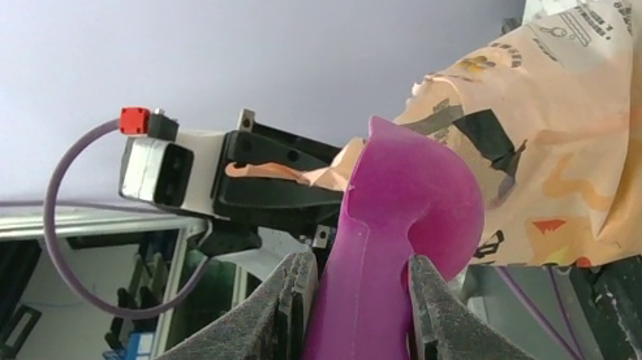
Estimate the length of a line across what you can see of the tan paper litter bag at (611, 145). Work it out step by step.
True size ≈ 14.0 cm
Endpoints: (573, 10), (641, 251)
Apparent size = √((641 - 573)² + (251 - 10)²) = 250 px
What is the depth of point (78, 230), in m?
0.906
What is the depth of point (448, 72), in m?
0.261
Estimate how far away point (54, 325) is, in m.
2.820
